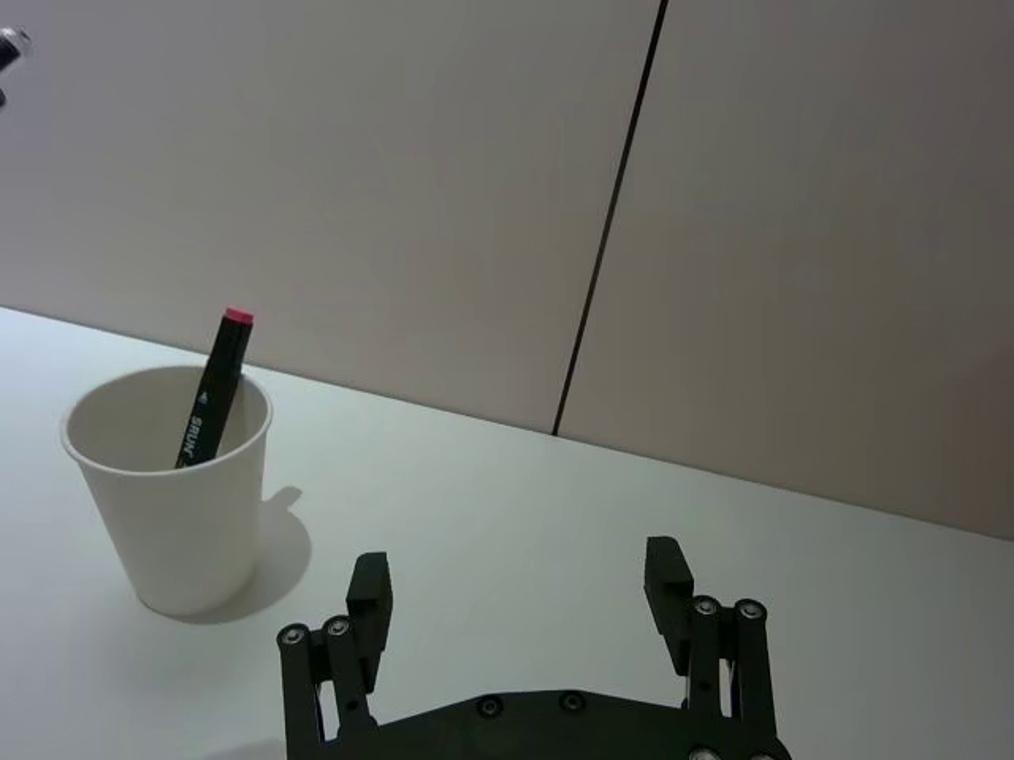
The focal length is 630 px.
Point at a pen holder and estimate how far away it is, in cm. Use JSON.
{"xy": [171, 493], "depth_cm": 27.6}
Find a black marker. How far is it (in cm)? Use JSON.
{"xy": [209, 395], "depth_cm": 31.4}
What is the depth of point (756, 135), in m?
0.38
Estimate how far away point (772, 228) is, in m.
0.41
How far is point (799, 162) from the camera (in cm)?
38.5
